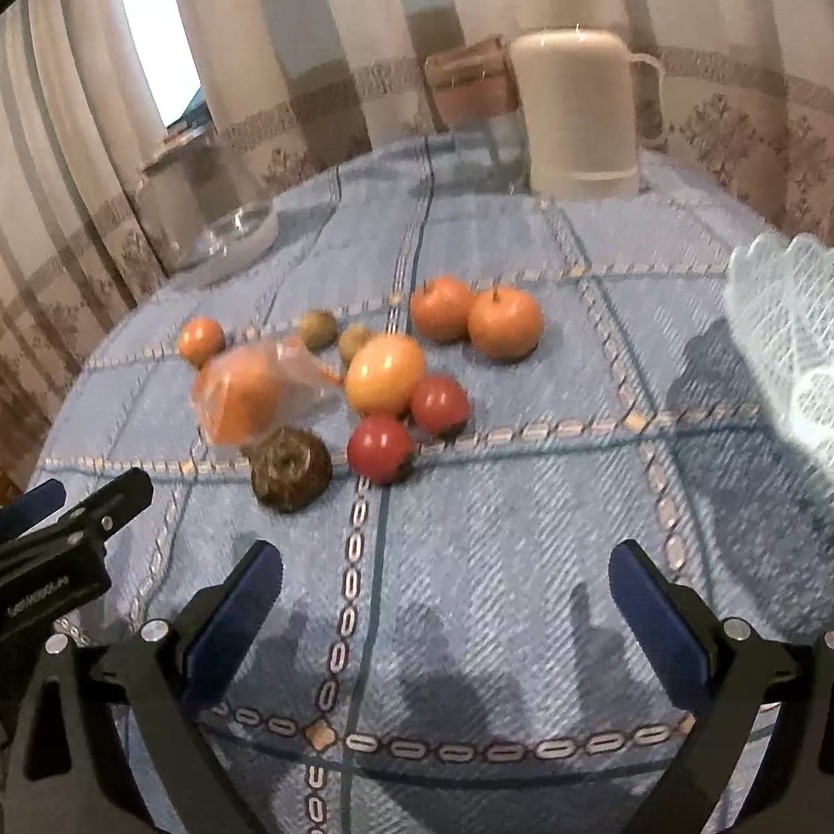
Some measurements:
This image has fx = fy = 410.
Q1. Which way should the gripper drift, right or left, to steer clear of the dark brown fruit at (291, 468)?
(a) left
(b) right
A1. b

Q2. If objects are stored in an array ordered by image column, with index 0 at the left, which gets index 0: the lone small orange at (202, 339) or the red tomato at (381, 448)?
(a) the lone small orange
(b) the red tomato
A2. a

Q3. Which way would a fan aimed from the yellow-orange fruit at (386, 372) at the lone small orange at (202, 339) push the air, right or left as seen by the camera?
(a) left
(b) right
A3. a

